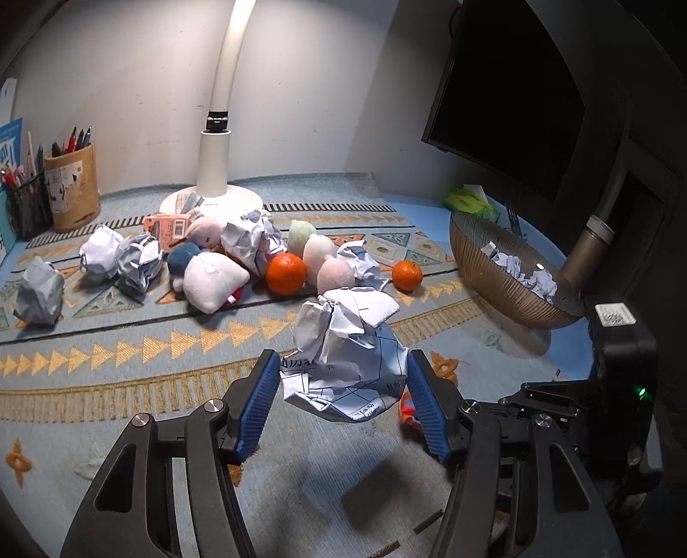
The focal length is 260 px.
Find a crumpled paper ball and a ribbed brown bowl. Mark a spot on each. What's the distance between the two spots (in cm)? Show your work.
Crumpled paper ball: pixel (347, 356), depth: about 10.3 cm
Ribbed brown bowl: pixel (485, 274), depth: about 28.4 cm
Gap across the image: about 17.8 cm
Depth gap = 28.4 - 10.3 = 18.1 cm
Straight-line distance = sqrt(gap across the image^2 + depth gap^2) = sqrt(17.8^2 + 18.1^2) = 25.4 cm
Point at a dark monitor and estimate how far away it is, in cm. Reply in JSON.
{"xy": [506, 98], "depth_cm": 41.0}
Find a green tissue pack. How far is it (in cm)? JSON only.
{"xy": [467, 201], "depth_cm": 61.8}
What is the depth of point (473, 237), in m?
0.444
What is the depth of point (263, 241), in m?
0.231
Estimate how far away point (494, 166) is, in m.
0.555
